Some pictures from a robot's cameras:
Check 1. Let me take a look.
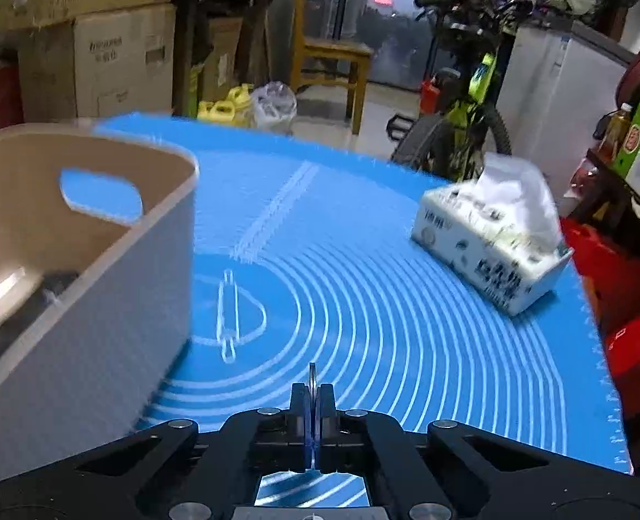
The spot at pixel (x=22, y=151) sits 237 mm from the camera.
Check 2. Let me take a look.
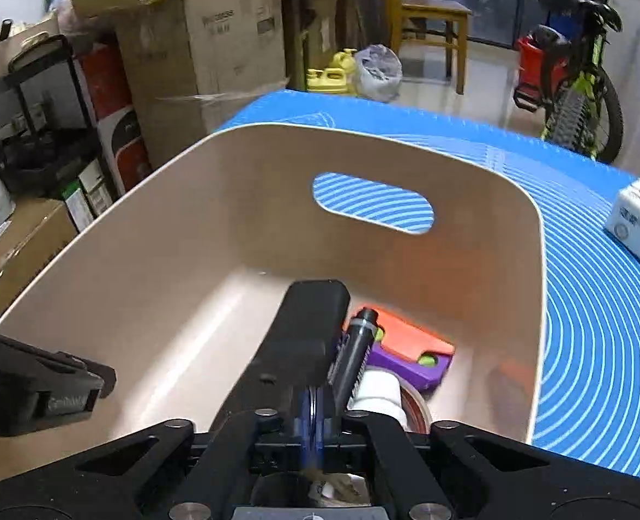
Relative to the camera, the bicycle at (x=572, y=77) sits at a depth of 775 mm.
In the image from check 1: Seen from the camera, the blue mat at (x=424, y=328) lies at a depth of 298 mm.
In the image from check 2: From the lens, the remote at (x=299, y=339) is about 239 mm away.
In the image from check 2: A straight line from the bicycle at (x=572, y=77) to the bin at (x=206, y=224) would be 951 mm long.
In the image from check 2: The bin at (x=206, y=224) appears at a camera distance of 265 mm.
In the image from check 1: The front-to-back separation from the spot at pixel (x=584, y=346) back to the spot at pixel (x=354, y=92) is 1740 mm.
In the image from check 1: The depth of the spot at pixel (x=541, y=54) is 1200 mm.
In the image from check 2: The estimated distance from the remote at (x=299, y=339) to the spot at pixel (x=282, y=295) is 67 mm.
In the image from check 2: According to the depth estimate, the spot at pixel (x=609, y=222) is 348 mm from the camera.
